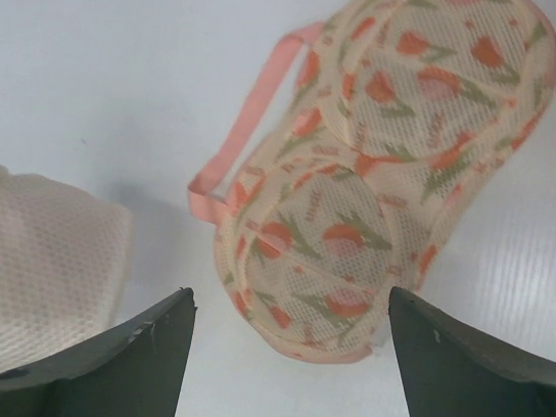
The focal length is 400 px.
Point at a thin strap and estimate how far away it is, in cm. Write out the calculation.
Location: (207, 209)
Endpoints: (197, 216), (295, 30)
Span in the image = sqrt((295 - 197)^2 + (216 - 30)^2) = 210 px
Real span: about 18.2 cm
Distance from the camera = focal length * real span / span in the image = 400 * 18.2 / 210 = 34.7 cm
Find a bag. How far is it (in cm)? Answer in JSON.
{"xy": [421, 92], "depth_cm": 26.0}
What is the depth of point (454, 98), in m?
0.255
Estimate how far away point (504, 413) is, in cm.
6.9
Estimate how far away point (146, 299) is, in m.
0.403
